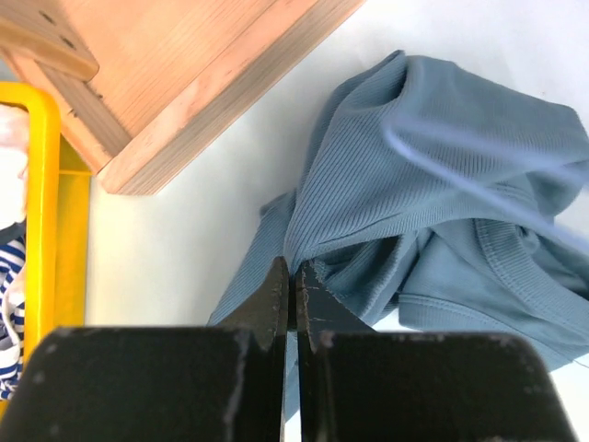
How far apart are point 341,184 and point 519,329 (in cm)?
14.7

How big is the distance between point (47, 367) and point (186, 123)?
0.648ft

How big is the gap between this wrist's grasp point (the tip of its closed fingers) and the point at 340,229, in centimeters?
2.5

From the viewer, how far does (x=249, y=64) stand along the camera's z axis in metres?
0.206

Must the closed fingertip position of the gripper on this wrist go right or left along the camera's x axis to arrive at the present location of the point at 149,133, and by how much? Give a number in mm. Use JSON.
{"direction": "left", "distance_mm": 87}

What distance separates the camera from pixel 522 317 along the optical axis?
21.3 cm

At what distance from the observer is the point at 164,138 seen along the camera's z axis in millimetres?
213

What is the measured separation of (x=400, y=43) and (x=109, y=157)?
203mm

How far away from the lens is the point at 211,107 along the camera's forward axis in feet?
0.705

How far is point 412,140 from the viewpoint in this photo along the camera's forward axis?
0.634 ft

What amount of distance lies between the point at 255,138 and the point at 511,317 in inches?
7.96

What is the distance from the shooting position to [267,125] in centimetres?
25.7

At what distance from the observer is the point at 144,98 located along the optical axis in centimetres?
26.1

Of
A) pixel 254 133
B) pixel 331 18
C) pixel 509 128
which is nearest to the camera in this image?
pixel 509 128

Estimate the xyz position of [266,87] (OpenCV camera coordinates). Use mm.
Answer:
(-22, -94, 247)

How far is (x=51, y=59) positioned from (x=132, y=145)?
0.265 feet

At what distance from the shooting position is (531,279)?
20.4 centimetres

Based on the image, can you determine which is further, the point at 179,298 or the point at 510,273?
the point at 179,298

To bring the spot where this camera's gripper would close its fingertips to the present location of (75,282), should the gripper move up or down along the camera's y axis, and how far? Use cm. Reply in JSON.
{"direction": "down", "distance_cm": 2.6}

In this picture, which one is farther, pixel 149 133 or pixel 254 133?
pixel 254 133

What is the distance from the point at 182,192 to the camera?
0.880 feet

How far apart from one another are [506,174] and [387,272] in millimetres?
83

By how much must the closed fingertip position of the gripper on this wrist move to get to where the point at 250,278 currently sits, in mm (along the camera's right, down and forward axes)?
(-28, 17, 77)

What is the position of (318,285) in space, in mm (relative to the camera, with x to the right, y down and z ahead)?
(6, 19, 109)

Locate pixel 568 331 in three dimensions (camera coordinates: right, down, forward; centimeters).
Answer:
(15.9, 6.4, 21.0)

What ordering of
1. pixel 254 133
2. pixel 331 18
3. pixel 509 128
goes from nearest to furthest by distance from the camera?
pixel 509 128 < pixel 331 18 < pixel 254 133

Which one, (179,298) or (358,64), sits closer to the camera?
(358,64)
